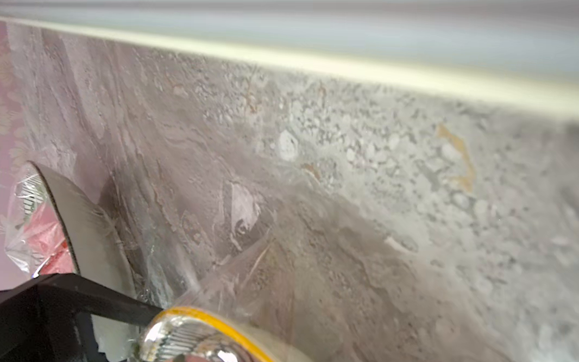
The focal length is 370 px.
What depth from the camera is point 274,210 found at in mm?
145

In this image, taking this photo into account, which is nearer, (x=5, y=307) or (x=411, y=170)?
(x=411, y=170)

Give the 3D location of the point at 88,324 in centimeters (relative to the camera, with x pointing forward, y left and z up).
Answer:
(19.4, 10.2, -7.0)

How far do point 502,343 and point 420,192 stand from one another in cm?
4.1

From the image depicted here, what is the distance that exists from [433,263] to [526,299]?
23 mm

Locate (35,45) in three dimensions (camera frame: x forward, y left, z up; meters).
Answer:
(0.414, 0.250, 0.121)

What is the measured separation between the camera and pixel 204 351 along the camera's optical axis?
12.0cm

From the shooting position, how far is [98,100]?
29.0cm

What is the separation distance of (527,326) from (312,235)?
0.072 meters

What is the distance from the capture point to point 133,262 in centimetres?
29.0

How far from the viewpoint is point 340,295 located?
4.79 inches

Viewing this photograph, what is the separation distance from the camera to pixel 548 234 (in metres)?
0.071

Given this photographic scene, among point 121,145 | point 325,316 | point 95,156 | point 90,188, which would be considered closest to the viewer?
point 325,316

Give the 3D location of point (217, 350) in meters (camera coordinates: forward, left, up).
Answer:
(0.116, 0.023, -0.052)

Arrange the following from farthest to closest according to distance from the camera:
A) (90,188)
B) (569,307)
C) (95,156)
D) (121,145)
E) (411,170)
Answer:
(90,188)
(95,156)
(121,145)
(411,170)
(569,307)

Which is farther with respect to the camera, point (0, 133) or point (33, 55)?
point (0, 133)

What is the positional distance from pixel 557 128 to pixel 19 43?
559 millimetres

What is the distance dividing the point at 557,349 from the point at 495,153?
4.3cm

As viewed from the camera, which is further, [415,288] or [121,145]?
[121,145]

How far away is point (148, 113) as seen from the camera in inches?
8.85

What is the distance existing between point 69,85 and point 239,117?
257 millimetres

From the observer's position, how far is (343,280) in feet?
0.392

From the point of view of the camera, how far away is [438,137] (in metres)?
0.089
